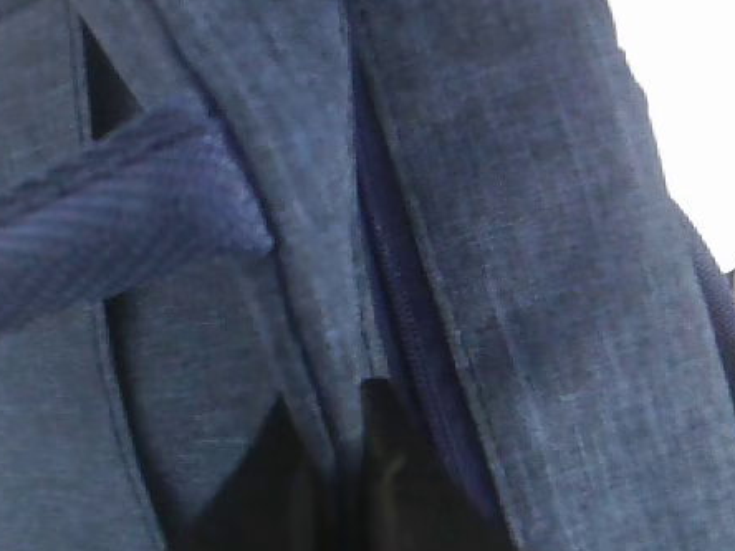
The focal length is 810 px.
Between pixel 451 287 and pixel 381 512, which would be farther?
pixel 451 287

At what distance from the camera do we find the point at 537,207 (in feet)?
0.367

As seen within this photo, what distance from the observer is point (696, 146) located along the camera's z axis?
0.479 m

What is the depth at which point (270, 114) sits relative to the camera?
0.096 metres

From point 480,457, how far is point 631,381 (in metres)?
0.023

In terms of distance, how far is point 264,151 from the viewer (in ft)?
0.313

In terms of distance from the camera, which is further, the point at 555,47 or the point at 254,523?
the point at 555,47

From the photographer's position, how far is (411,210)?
0.367 feet

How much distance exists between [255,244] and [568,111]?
4.6cm

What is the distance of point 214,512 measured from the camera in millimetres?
83

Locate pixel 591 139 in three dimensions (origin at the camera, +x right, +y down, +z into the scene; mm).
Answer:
(30, -18, 111)

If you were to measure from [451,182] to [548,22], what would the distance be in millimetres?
25

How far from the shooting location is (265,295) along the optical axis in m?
0.098

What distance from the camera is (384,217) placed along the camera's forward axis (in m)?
0.112

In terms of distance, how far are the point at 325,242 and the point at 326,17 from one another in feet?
0.098

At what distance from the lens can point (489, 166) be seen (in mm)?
111

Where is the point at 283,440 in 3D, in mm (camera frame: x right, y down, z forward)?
(-10, 20, 98)

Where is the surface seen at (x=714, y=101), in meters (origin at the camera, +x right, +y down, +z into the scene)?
(0.205, -0.104, 0.494)

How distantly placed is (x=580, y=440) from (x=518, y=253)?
0.028 meters

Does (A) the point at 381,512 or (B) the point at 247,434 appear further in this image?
(B) the point at 247,434
